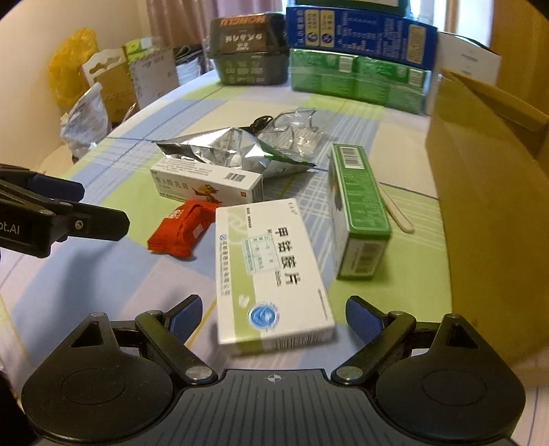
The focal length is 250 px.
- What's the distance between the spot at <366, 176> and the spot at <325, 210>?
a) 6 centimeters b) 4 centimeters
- a
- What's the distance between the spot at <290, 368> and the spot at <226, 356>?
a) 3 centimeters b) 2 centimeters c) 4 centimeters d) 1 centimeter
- c
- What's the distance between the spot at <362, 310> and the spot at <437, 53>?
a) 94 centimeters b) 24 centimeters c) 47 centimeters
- c
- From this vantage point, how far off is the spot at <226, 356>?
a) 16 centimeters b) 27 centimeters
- a
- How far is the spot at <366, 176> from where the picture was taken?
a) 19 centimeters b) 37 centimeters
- a
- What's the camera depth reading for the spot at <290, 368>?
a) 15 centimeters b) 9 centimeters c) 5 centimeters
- a
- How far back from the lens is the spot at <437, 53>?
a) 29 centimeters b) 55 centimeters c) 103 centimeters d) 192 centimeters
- a
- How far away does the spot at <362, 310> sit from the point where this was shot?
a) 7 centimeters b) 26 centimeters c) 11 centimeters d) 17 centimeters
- c
